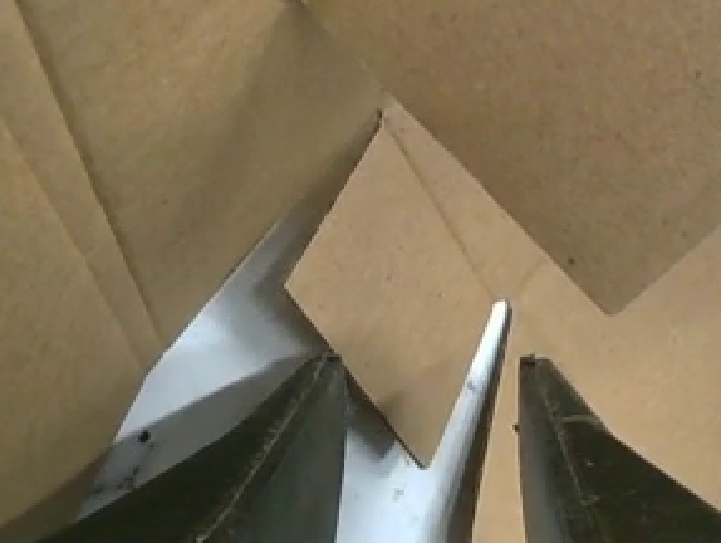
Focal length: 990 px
depth of the point at (x=679, y=323)
Report lengths in centimetres.

approximately 22 cm

please estimate depth for the point at (x=641, y=217)
Report lengths in centimetres.

approximately 11 cm

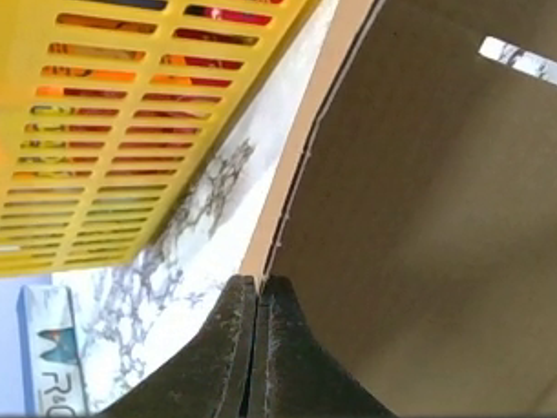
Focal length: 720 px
depth of the point at (x=165, y=172)
Report lengths in centimetres.

approximately 42 cm

please estimate depth for the point at (x=450, y=194)
Report lengths in centimetres.

approximately 17 cm

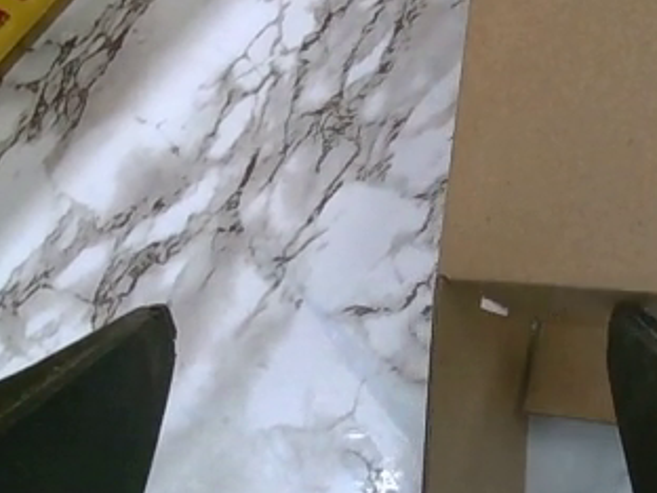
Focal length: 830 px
depth of the point at (x=45, y=401)
Report lengths in centimetres.

approximately 11 cm

please estimate depth for the point at (x=474, y=104)
Report lengths in centimetres.

approximately 15 cm

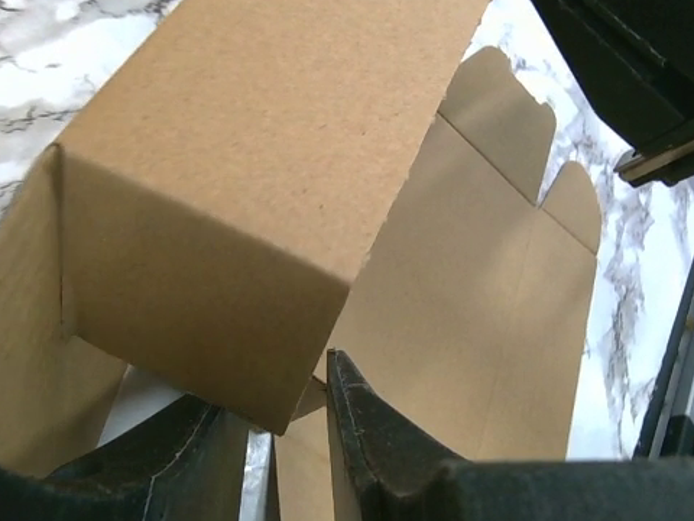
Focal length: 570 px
depth of the point at (x=304, y=94)
Report lengths in centimetres.

approximately 10 cm

please estimate depth for the point at (x=652, y=339)
Report lengths in centimetres.

approximately 37 cm

